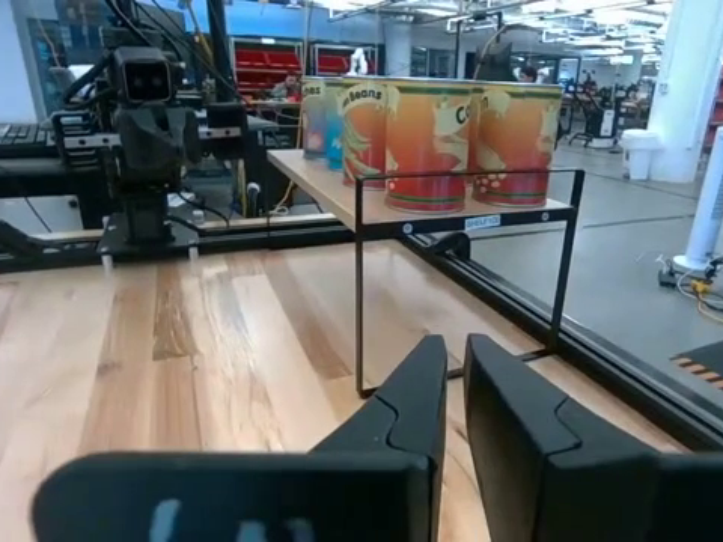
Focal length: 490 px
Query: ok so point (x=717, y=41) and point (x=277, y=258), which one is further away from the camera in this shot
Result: Point (x=717, y=41) lies farther out.
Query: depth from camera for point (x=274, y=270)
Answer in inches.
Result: Point (x=274, y=270) sits about 26.3 in away.
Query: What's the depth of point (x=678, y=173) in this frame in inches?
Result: It's 174.2 in away.
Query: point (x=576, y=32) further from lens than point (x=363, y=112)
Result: Yes.
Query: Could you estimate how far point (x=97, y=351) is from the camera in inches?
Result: Close to 18.8 in.
